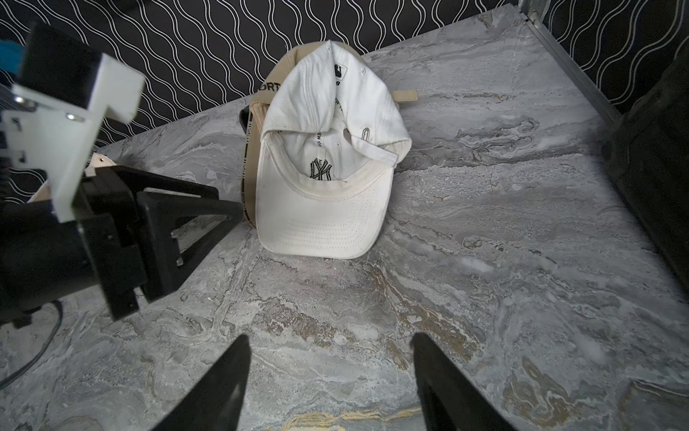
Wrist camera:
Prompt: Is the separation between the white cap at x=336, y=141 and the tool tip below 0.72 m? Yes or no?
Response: yes

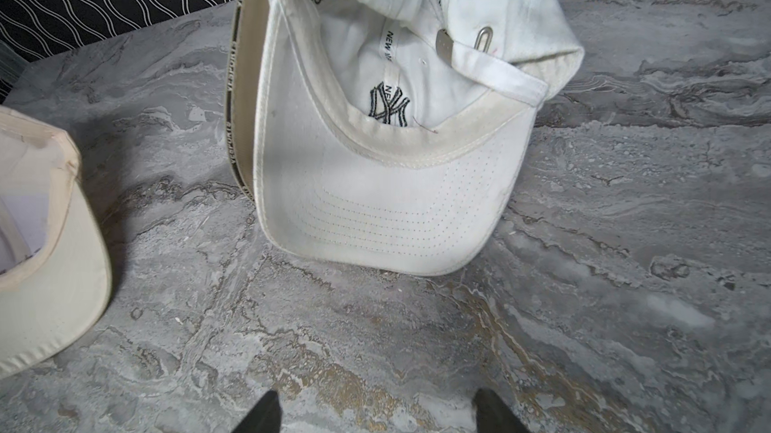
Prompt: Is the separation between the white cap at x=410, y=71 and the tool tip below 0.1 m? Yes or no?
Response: no

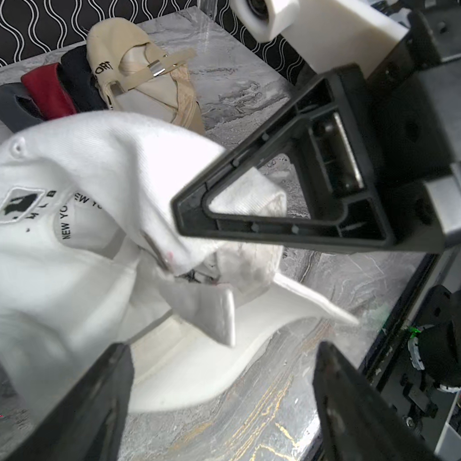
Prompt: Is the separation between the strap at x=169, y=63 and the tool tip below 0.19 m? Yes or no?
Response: no

